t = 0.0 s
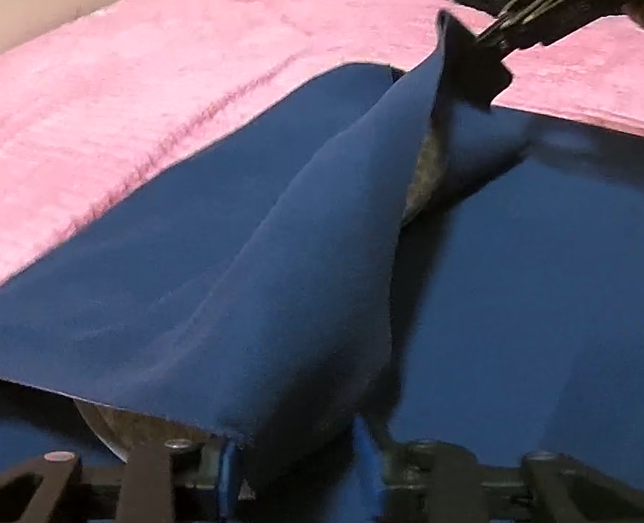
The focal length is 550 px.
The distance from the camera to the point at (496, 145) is 12.8 in.
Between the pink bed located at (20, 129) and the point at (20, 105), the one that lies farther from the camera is the point at (20, 105).
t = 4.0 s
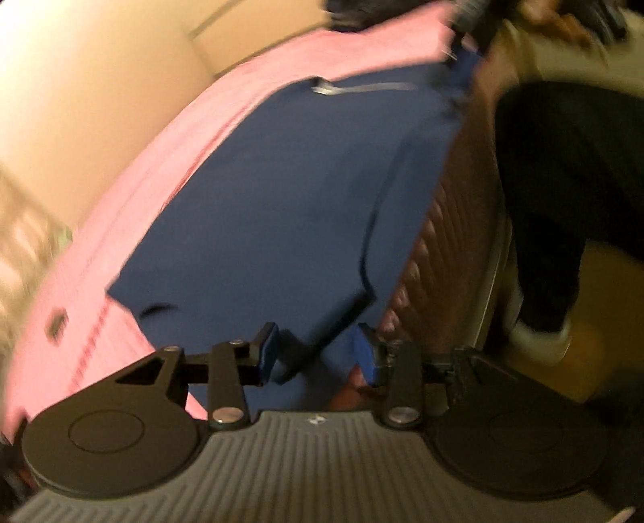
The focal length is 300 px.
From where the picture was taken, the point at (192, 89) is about 56.4 in away.
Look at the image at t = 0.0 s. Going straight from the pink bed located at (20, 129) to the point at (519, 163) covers 22.2 in.
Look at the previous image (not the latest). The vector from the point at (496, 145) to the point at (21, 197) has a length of 15.3 in.
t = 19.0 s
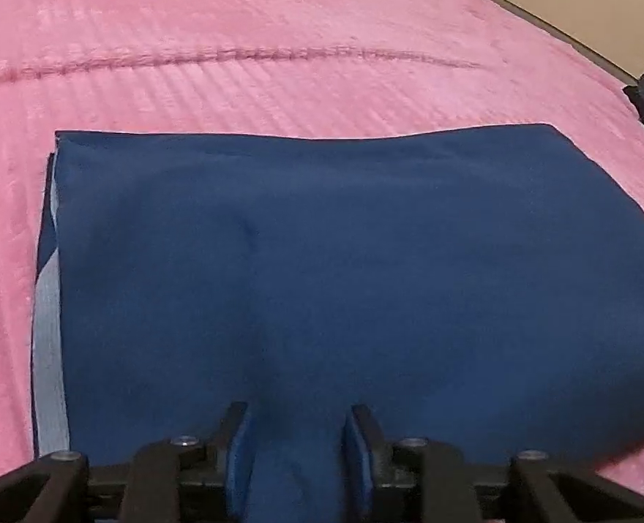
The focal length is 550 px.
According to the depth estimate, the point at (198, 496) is 3.6 in from the camera.
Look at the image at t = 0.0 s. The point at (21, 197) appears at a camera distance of 17.0 in.
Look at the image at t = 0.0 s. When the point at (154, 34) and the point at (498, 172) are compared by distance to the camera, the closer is the point at (498, 172).
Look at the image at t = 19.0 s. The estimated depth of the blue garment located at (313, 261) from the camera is 8.1 in.
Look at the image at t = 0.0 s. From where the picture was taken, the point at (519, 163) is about 13.2 in away.
